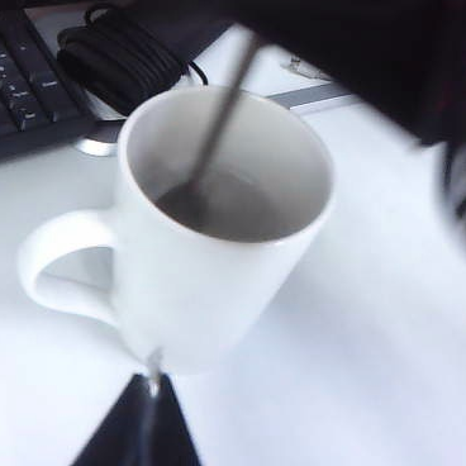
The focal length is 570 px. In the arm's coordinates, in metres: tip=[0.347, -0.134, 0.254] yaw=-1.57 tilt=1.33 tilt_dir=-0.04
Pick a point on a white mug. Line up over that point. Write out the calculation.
White mug: at (212, 239)
Spot straight below the gripper: below the picture
Error right in the picture ~ 0.018 m
Error up in the picture ~ 0.075 m
Picture right, in the arm's axes = (cos(yaw), sin(yaw)) = (cos(-1.57), sin(-1.57)) = (0.001, -1.000)
Picture up, in the arm's axes = (-sin(yaw), cos(yaw)) = (1.000, 0.001)
Move = error right * picture right + error up * picture up = 0.018 * (0.001, -1.000) + 0.075 * (1.000, 0.001) = (0.075, -0.018) m
Goal = tip + move = (0.347, -0.134) + (0.075, -0.018) = (0.422, -0.152) m
Distance to move = sqrt(0.075**2 + (-0.018)**2) = 0.077 m
Already lined up (within 0.02 m)? 0.077 >= 0.02, so no
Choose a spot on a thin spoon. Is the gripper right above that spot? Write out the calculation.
Thin spoon: at (214, 143)
Spot straight below the gripper: below the picture
Error right in the picture ~ 0.022 m
Error up in the picture ~ 0.148 m
Picture right, in the arm's axes = (cos(yaw), sin(yaw)) = (cos(-1.57), sin(-1.57)) = (0.001, -1.000)
Picture up, in the arm's axes = (-sin(yaw), cos(yaw)) = (1.000, 0.001)
Move = error right * picture right + error up * picture up = 0.022 * (0.001, -1.000) + 0.148 * (1.000, 0.001) = (0.148, -0.022) m
Goal = tip + move = (0.347, -0.134) + (0.148, -0.022) = (0.495, -0.156) m
Distance to move = sqrt(0.148**2 + (-0.022)**2) = 0.150 m
Lined up (within 0.02 m)? 0.150 >= 0.02, so no
